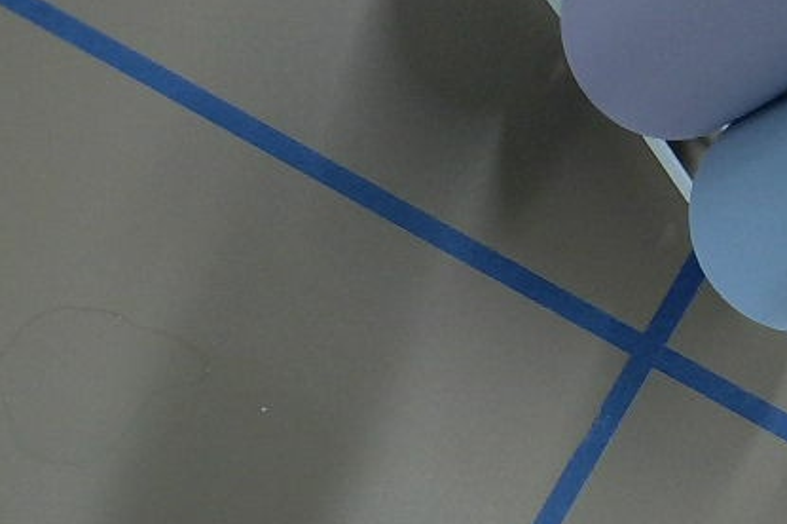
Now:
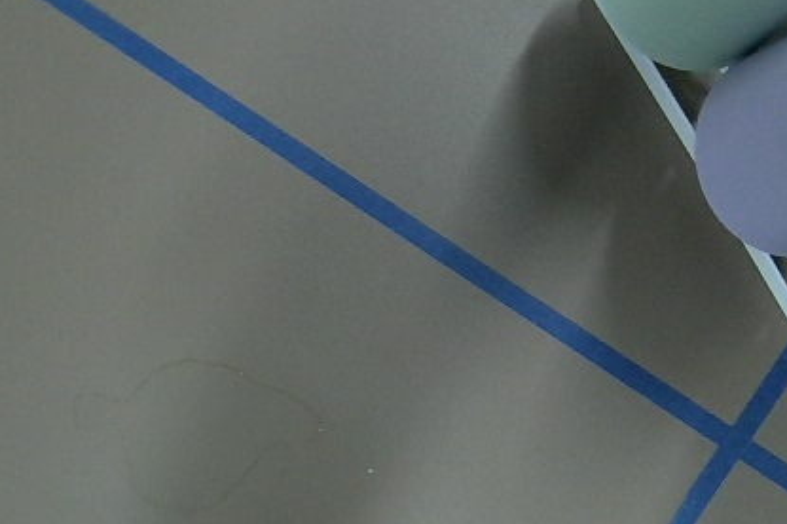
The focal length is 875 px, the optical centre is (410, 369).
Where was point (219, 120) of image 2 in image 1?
[74, 49]
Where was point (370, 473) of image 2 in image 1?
[266, 412]
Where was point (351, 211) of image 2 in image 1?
[223, 136]
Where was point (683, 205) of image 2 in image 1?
[575, 101]
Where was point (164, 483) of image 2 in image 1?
[51, 438]
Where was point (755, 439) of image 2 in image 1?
[668, 345]
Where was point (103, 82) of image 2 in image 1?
out of view
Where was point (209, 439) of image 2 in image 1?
[94, 389]
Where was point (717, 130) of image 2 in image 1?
[580, 3]
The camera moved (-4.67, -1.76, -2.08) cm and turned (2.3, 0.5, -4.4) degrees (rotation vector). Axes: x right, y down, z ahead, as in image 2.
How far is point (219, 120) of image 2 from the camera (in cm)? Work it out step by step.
Same point in image 1: (74, 49)
Lens distortion: small
Without the rotation = (74, 49) rotated by (-2.3, -0.5, 4.4) degrees = (94, 63)
Shift in x = 94 - 219 = -125 px
Pixels from centre = 94 - 410 = -316 px
Depth = (focal length * move right - pixels from centre * move ahead) / shift = (875 * (-4.67) - (-316) * (-2.08)) / (-125) = (-4086.25 - 657.28) / (-125) = -4743.53 / (-125) = 37.9 cm
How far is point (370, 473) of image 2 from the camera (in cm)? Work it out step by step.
Same point in image 1: (266, 412)
Lens distortion: small
Without the rotation = (266, 412) rotated by (-2.3, -0.5, 4.4) degrees = (254, 436)
Shift in x = 254 - 370 = -116 px
Pixels from centre = 254 - 410 = -156 px
Depth = (focal length * move right - pixels from centre * move ahead) / shift = (875 * (-4.67) - (-156) * (-2.08)) / (-116) = (-4086.25 - 324.48) / (-116) = -4410.73 / (-116) = 38.0 cm
